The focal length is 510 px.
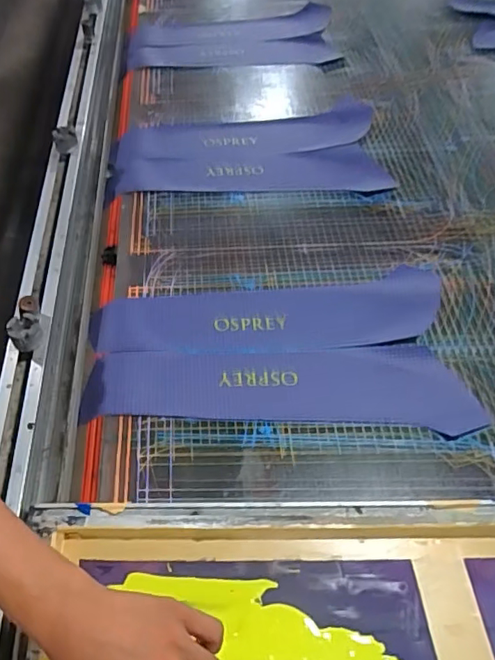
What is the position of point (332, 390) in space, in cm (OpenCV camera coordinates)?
(9.3, 7.0, 61.8)

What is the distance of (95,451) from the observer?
0.556 m

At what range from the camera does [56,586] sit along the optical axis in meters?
0.327

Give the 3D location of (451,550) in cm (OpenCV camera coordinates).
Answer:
(18.8, 21.1, 52.7)

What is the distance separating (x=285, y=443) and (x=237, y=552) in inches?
5.05

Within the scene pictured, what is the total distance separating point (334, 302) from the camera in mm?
693

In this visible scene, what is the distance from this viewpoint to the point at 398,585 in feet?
1.650

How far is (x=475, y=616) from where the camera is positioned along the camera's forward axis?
0.493 meters

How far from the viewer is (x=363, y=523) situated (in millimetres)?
510

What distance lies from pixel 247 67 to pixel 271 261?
22.23 inches

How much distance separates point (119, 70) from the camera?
1060 millimetres

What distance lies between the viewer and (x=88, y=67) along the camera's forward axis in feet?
3.464

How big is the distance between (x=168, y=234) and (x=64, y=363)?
0.267 metres

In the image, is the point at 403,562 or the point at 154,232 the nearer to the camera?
the point at 403,562

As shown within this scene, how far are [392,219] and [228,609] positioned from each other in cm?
58.4

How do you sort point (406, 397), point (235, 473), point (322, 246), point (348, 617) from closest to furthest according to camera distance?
point (348, 617) < point (235, 473) < point (406, 397) < point (322, 246)

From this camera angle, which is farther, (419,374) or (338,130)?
(338,130)

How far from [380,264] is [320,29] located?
703 millimetres

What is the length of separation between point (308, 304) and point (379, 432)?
0.186 meters

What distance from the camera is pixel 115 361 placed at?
623 millimetres

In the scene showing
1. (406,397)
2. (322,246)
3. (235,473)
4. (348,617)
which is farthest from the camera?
(322,246)

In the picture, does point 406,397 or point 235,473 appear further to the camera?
point 406,397

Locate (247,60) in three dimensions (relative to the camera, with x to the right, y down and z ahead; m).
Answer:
(-0.008, -0.569, 1.107)
